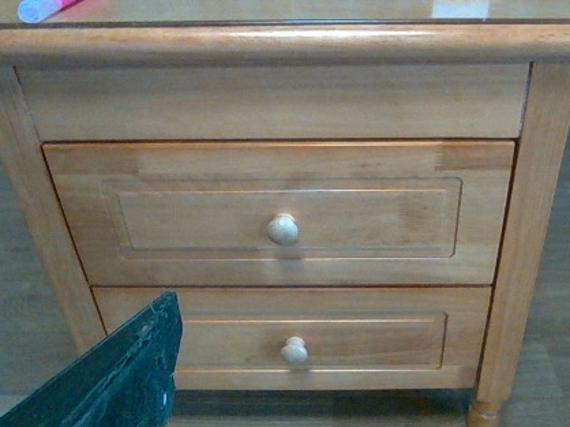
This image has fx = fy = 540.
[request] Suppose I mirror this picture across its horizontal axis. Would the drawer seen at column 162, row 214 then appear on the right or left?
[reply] left
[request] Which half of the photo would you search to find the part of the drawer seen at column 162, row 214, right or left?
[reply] left
